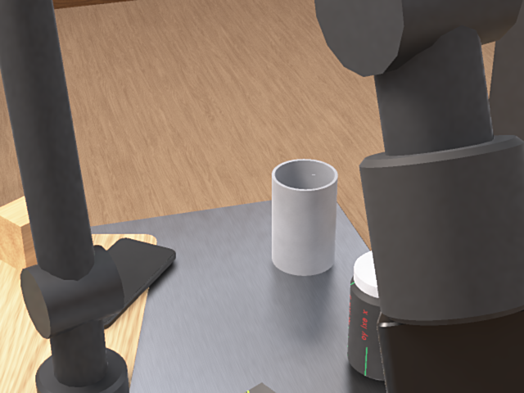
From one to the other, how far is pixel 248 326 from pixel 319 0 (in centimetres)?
63.4

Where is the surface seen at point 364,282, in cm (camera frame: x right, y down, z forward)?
(9.2, 7.7, 94.4)

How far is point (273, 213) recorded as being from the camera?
1129mm

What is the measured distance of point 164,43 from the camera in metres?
3.85

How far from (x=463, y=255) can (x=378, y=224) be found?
0.134ft

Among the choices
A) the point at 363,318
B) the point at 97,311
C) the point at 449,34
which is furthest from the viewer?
the point at 363,318

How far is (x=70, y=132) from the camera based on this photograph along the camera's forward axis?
842 mm

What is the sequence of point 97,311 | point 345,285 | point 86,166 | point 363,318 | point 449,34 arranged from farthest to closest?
point 86,166 → point 345,285 → point 363,318 → point 97,311 → point 449,34

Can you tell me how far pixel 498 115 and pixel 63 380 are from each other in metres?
1.92

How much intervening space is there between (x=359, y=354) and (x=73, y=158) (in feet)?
1.08

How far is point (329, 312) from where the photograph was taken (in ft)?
3.56

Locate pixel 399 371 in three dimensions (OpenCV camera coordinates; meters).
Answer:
(0.061, 0.078, 0.468)

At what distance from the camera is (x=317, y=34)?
3.92m

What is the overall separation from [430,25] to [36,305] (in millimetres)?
545

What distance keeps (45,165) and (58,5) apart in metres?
3.47

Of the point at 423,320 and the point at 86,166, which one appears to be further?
the point at 86,166

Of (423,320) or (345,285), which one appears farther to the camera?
(345,285)

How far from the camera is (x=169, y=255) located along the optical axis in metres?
1.16

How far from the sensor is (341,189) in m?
2.91

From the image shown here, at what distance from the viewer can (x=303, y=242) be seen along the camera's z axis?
1121 mm

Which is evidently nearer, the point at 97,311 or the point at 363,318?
the point at 97,311

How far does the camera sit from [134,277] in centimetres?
112.1

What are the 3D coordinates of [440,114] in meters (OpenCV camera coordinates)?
(0.076, -0.035, 0.446)
